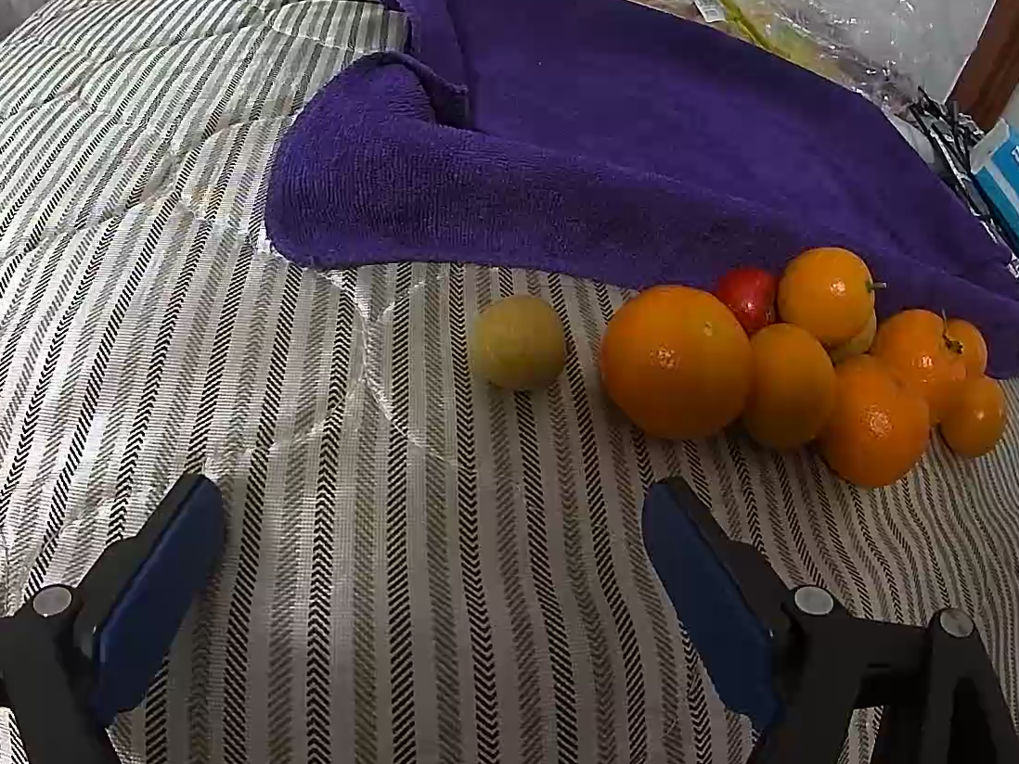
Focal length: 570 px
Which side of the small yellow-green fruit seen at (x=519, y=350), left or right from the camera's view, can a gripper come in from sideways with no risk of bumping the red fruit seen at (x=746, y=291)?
Left

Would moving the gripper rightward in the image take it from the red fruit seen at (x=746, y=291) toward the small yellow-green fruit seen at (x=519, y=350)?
No

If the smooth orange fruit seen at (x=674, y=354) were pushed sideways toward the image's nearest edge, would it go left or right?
Right

